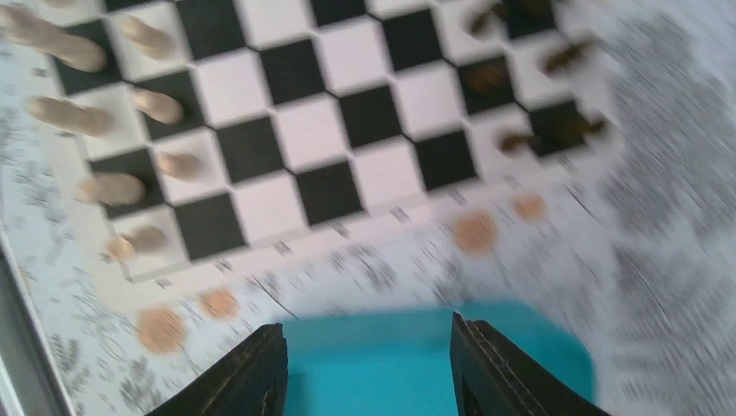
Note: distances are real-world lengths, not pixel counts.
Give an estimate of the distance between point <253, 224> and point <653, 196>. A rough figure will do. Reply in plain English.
The distance separating point <253, 224> and point <653, 196> is roughly 257 mm.
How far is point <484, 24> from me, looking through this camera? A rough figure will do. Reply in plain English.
Point <484, 24> is at a depth of 225 mm.
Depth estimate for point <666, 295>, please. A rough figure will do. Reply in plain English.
Relative to the camera, point <666, 295> sits at a depth of 248 mm.
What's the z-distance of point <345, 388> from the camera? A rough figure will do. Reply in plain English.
From the viewpoint of this photo, point <345, 388> is 236 mm away.
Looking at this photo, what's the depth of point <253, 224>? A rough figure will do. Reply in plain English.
From the viewpoint of this photo, point <253, 224> is 224 mm away.
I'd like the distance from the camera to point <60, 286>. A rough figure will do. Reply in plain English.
Point <60, 286> has a depth from the camera of 220 mm.
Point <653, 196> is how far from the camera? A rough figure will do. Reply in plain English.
In this image, the depth of point <653, 196> is roughly 242 mm.
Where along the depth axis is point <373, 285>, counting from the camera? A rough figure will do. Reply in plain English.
The estimated depth of point <373, 285> from the camera is 233 mm.
